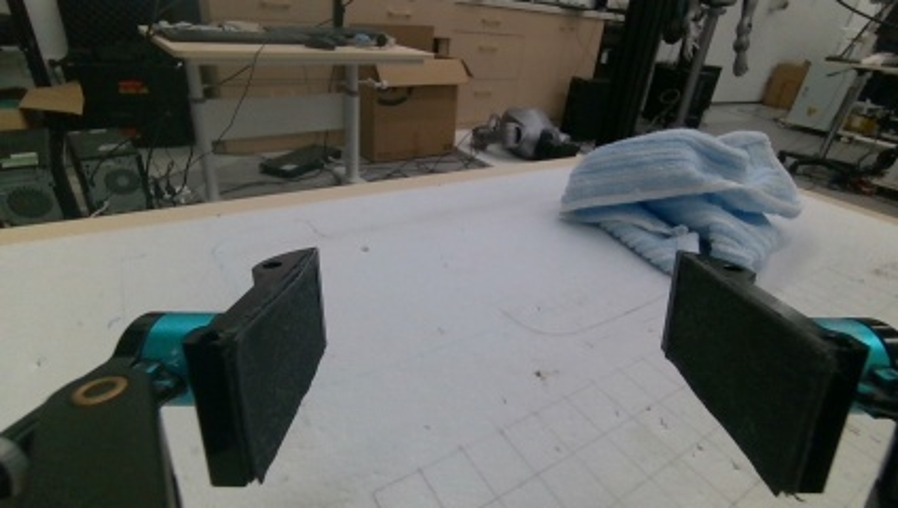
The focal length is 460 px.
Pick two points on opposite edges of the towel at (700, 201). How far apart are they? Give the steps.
Actual size ≈ 20.9 cm
Edge pixels: (562, 201), (799, 201)
Size in pixels = 799 - 562 = 237 px
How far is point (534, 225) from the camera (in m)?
0.383
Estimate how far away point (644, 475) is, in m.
0.181
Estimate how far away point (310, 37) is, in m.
1.460
